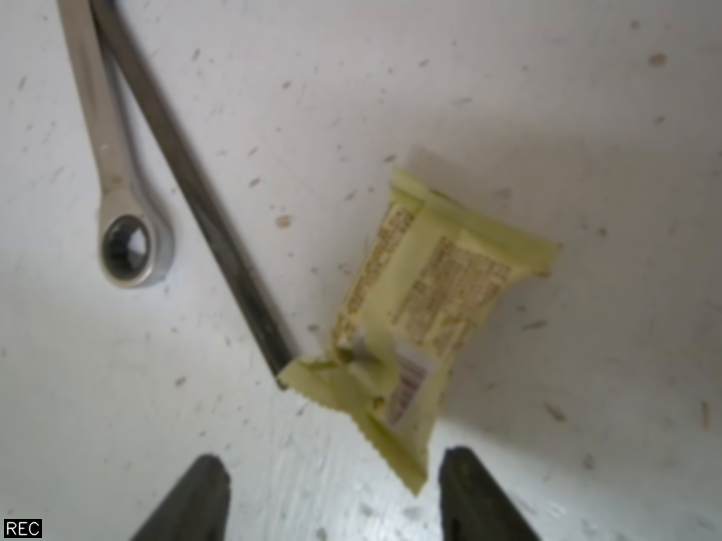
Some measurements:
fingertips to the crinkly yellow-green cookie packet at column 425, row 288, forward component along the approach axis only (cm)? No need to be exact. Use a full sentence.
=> Looking down the gripper's axis, the fingertips are behind the crinkly yellow-green cookie packet at column 425, row 288 by 4 centimeters.
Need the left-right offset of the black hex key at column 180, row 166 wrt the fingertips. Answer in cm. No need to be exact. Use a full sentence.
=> With respect to the gripper tips, the lateral displacement of the black hex key at column 180, row 166 is 6 centimeters left.
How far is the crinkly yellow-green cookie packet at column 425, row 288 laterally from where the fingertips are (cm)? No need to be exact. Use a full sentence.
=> The lateral shift required before the jaws line up with the crinkly yellow-green cookie packet at column 425, row 288 is 3 centimeters right.
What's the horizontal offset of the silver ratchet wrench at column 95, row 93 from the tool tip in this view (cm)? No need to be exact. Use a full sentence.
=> The off-center distance of the silver ratchet wrench at column 95, row 93 from the gripper centerline is 11 centimeters left.
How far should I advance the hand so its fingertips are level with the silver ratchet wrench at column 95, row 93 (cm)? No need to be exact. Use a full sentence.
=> The fingertips would come level with the silver ratchet wrench at column 95, row 93 after a forward move of 13 centimeters.
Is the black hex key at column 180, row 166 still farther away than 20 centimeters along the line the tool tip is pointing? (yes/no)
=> no
